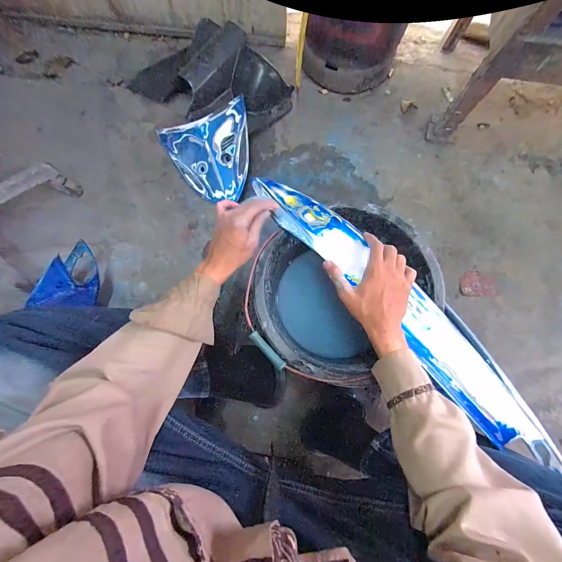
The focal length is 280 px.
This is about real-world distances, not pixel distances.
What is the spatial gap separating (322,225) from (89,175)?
729 mm

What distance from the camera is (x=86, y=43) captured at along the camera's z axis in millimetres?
1033

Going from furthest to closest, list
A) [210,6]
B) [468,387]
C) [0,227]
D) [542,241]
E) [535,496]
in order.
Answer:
[210,6] → [542,241] → [0,227] → [468,387] → [535,496]

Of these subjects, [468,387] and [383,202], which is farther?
[383,202]

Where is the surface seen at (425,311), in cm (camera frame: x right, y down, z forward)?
(23.4, 4.9, 44.9)

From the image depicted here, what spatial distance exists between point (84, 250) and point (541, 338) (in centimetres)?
116.6

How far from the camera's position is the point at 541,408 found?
0.669m

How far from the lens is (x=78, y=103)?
91.5cm

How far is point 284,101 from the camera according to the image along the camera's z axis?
0.873 metres

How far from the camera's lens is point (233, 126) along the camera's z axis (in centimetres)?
78.3

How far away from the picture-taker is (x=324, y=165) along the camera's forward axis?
82.4 cm

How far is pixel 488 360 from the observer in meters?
0.468

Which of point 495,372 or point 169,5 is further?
point 169,5

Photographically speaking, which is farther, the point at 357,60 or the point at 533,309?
the point at 357,60

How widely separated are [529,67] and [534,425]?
2.480 feet

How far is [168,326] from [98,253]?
1.643ft

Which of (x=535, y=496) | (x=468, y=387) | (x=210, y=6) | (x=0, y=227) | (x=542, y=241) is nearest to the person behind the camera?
(x=535, y=496)

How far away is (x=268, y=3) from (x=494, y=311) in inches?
44.68

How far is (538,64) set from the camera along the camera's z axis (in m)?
0.618

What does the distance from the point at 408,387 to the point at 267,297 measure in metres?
0.259

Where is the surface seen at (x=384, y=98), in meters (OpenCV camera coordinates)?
(0.330, -0.585, 0.886)

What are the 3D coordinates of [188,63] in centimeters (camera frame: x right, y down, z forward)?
(-26.9, -63.1, 80.2)

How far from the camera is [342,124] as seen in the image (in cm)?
88.0
